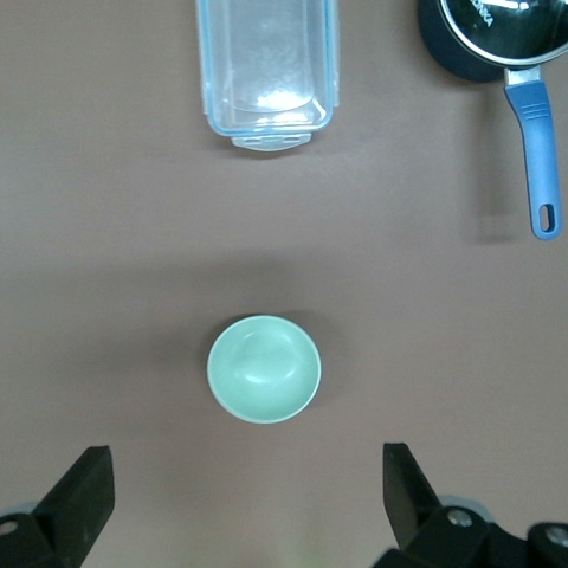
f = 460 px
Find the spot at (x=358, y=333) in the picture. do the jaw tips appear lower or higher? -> lower
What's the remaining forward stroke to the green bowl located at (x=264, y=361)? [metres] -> 0.418
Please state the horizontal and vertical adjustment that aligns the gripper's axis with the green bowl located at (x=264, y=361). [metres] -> left 0.004; down 0.086
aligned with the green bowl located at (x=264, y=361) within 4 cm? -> no
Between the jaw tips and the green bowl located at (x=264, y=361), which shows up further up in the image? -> the green bowl located at (x=264, y=361)
